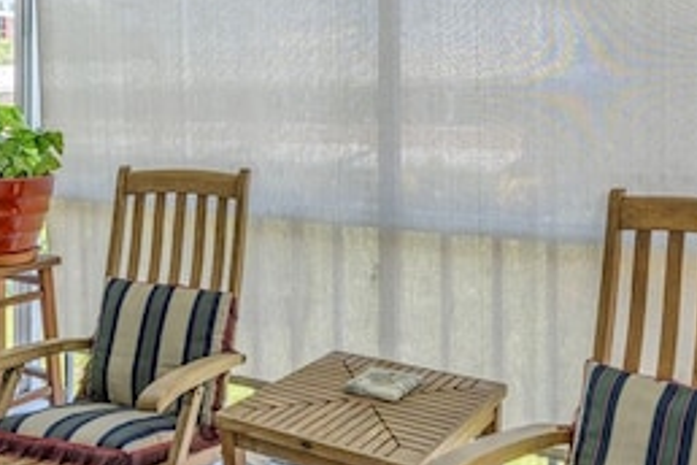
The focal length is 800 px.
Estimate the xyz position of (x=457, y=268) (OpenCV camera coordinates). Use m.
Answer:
(0.32, 0.10, 2.34)

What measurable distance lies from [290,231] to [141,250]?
62 centimetres

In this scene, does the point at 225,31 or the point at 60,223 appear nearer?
the point at 225,31

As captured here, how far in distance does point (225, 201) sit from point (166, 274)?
0.49m

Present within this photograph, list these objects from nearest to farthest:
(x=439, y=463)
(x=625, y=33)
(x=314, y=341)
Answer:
(x=439, y=463)
(x=625, y=33)
(x=314, y=341)

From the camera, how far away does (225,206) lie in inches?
99.7

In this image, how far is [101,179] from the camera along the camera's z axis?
307cm

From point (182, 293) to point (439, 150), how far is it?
2.88ft

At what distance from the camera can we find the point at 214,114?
2.73m

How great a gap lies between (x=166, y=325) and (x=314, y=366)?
46cm

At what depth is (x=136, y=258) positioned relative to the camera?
8.86ft

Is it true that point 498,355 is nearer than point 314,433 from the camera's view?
No

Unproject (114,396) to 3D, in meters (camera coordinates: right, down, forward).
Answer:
(-0.68, 0.47, 2.40)

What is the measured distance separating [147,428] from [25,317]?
1.47m

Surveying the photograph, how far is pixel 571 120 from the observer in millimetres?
2093

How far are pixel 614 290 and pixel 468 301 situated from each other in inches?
21.5

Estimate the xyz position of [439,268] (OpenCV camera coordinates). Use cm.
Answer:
(27, 10, 237)

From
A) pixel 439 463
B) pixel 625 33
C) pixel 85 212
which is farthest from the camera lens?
pixel 85 212

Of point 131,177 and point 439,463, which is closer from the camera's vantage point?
point 439,463

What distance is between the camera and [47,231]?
3275mm

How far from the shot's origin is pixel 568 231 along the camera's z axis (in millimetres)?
2152

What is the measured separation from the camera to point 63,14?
3.07 m

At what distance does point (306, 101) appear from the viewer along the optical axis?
99.5 inches
